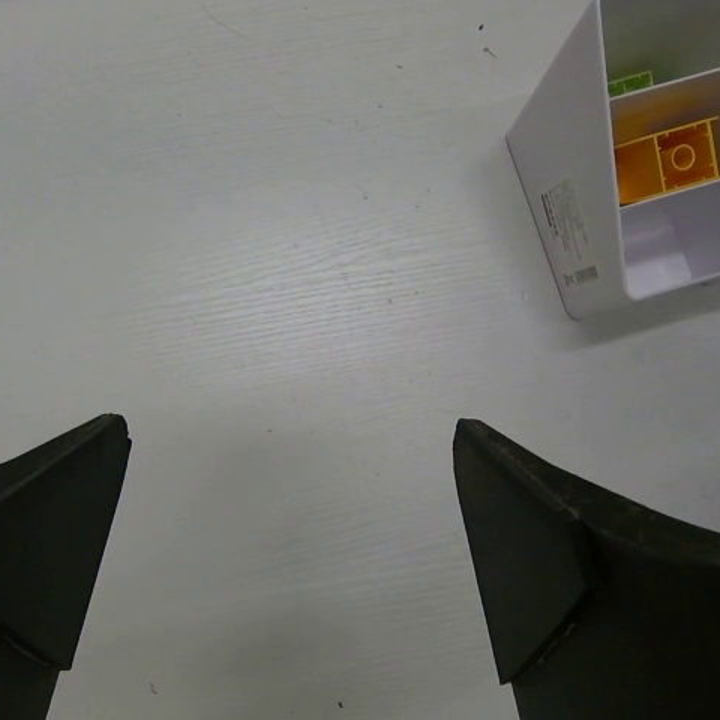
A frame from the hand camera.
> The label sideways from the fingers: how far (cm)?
16.0 cm right.
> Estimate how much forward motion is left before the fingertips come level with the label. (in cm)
21.5 cm.
